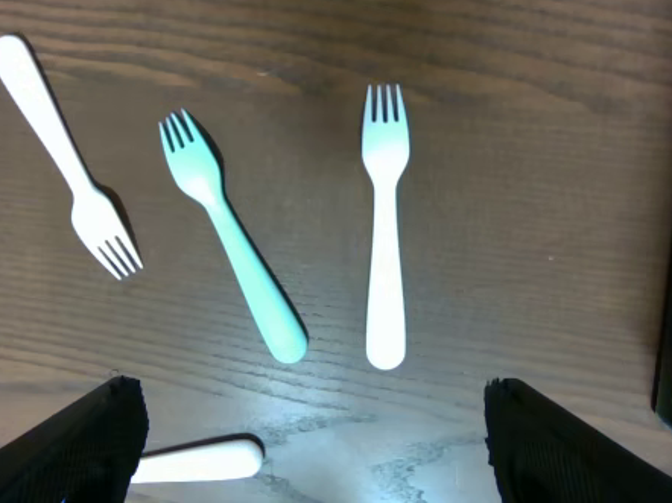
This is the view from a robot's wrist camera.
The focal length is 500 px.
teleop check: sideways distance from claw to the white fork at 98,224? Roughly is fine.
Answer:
Left by 0.12 m.
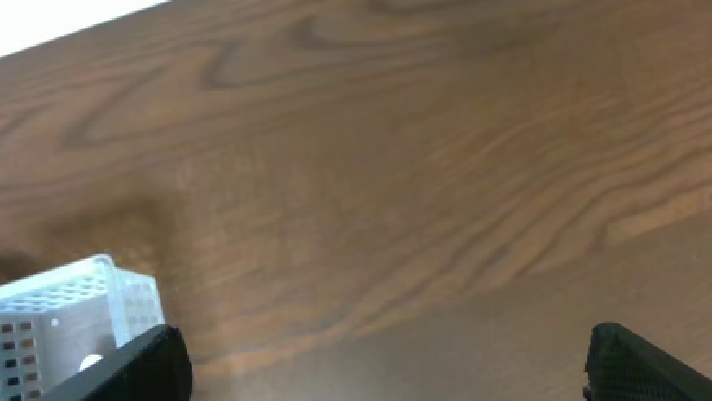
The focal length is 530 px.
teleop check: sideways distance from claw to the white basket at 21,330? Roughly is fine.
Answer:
Left by 0.29 m.
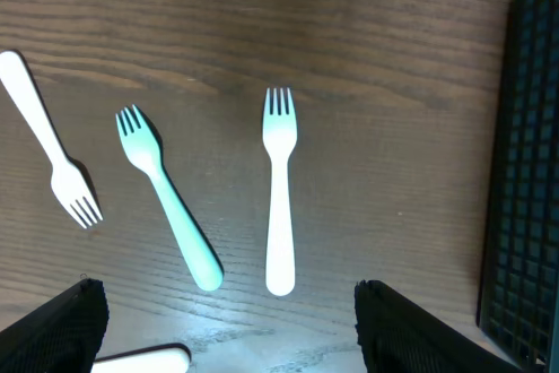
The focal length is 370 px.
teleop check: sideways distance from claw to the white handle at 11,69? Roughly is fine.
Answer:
Left by 0.18 m.
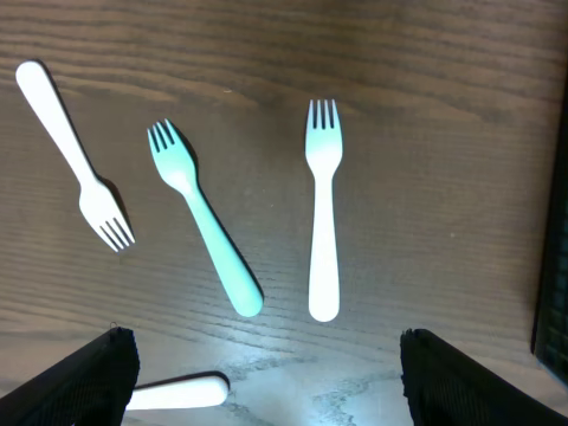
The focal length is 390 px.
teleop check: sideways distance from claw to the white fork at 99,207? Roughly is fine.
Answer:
Left by 0.12 m.
